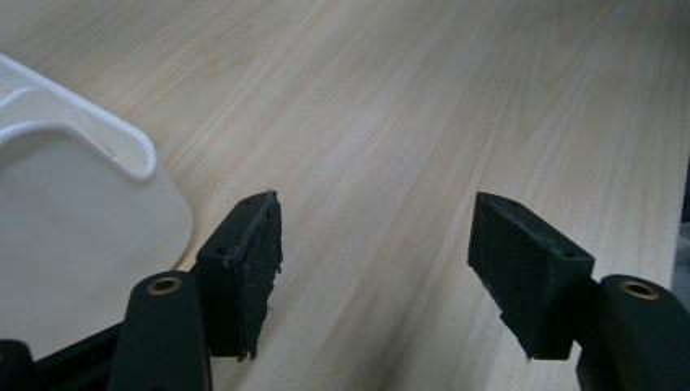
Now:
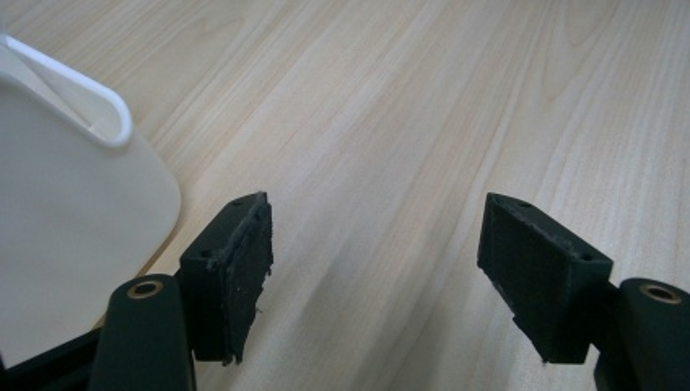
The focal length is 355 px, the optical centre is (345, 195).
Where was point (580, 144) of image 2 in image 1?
[551, 175]
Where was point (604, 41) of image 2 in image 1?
[574, 82]
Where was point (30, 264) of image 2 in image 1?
[66, 279]
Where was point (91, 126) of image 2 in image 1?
[116, 157]
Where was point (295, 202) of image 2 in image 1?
[294, 226]
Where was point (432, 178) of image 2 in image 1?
[418, 205]
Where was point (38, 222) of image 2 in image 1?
[76, 243]
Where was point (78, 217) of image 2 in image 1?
[107, 239]
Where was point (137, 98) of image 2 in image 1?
[153, 130]
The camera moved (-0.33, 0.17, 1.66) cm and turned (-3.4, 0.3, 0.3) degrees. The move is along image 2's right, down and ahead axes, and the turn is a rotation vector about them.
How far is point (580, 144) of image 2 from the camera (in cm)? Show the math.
Match in image 1: (551, 175)
Lens distortion: small
With the camera's turn undone = (551, 175) rotated by (3.4, -0.3, -0.3) degrees = (549, 153)
Disparity in x = 549 − 580 = -31 px
Pixels from centre = 549 − 345 = 204 px
Depth = (focal length × move right − pixels from centre × move ahead) ÷ disparity = (355 × (-0.33) − 204 × 1.66) ÷ (-31) = (-117.15 − 338.64) ÷ (-31) = -455.79 ÷ (-31) = 14.7 cm
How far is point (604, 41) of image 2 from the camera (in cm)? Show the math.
Match in image 1: (574, 82)
Lens distortion: small
With the camera's turn undone = (574, 82) rotated by (3.4, -0.3, -0.3) degrees = (576, 58)
Disparity in x = 576 − 604 = -28 px
Pixels from centre = 576 − 345 = 231 px
Depth = (focal length × move right − pixels from centre × move ahead) ÷ disparity = (355 × (-0.33) − 231 × 1.66) ÷ (-28) = (-117.15 − 383.46) ÷ (-28) = -500.61 ÷ (-28) = 17.9 cm
